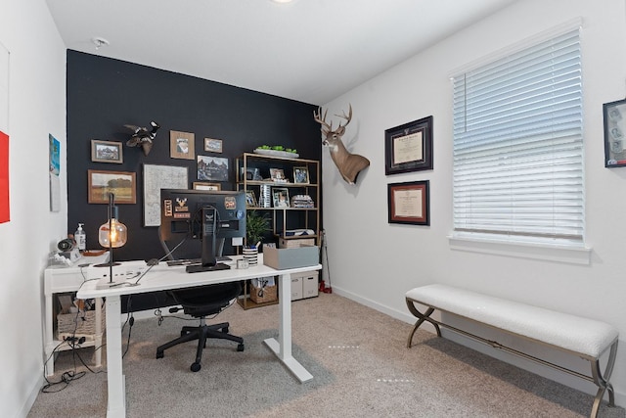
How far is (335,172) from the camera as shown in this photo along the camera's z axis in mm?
4188

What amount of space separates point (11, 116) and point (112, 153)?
61.3 inches

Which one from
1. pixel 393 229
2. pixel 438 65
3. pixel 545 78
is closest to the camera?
pixel 545 78

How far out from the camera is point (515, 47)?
2203mm

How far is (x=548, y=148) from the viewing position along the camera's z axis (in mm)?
2061

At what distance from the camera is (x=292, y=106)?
14.0 feet

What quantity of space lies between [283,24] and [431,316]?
2.93 m

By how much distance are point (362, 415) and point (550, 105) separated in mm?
2366

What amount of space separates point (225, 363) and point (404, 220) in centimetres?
213

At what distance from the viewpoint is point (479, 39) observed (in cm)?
245

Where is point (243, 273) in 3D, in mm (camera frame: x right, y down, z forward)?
(-474, 437, 2000)

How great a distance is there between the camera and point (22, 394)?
1688mm

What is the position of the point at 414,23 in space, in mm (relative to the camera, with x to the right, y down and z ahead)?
(852, -1557, 2486)

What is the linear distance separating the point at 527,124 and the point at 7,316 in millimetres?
3429

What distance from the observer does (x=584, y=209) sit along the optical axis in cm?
189

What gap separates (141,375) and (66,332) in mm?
667

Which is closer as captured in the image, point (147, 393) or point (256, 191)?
point (147, 393)

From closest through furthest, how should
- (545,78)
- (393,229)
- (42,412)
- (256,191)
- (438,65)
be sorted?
1. (42,412)
2. (545,78)
3. (438,65)
4. (393,229)
5. (256,191)

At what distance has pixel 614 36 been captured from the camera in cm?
176

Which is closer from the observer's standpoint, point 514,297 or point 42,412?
point 42,412

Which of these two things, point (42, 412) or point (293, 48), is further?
point (293, 48)

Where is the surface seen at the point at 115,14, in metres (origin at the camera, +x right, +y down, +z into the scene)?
(-1.58, -1.56, 2.37)

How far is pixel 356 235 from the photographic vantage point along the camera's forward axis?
3818mm
